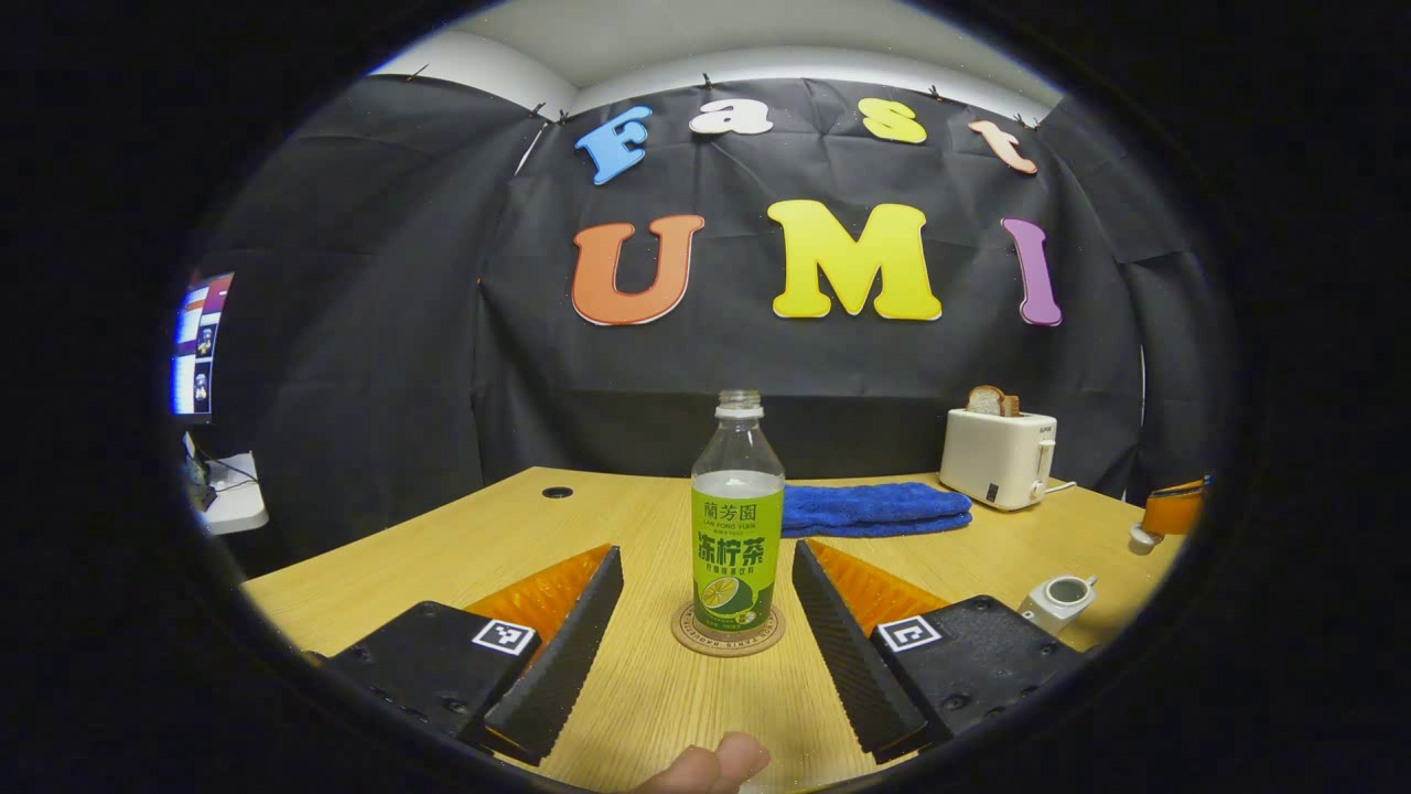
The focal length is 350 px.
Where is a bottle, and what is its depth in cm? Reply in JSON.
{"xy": [736, 472], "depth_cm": 18.3}
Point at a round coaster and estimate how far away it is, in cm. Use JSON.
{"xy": [702, 643], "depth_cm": 19.6}
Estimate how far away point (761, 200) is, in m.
0.601
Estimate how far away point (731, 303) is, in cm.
61.0
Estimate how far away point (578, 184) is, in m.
0.676
